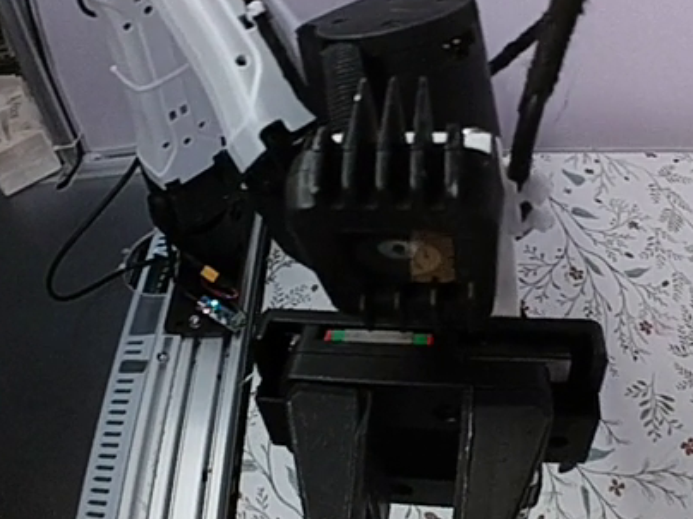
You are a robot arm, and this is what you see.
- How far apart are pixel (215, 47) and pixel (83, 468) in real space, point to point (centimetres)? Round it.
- Around 39 centimetres, point to point.
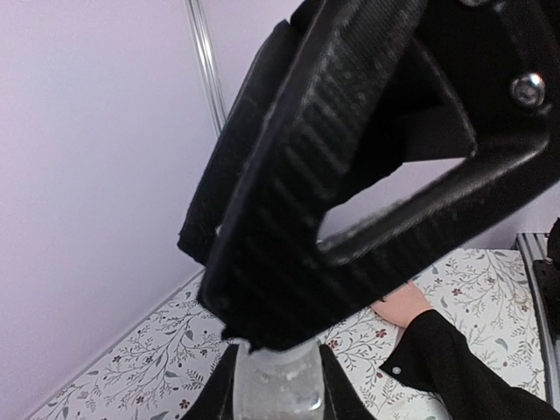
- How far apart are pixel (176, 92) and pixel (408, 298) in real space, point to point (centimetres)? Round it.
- Around 67 centimetres, point to point.
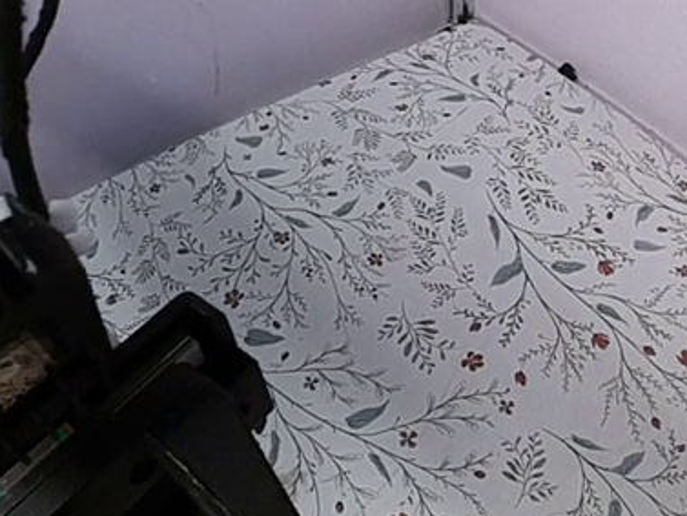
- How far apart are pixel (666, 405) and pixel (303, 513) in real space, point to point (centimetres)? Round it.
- Around 28 centimetres, point to point.
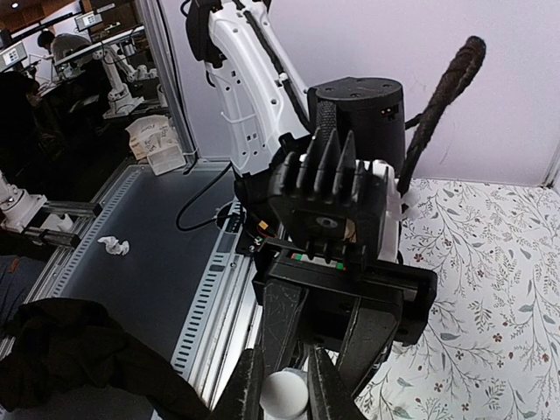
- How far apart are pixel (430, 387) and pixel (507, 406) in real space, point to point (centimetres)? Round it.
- Around 14 centimetres, point to point.
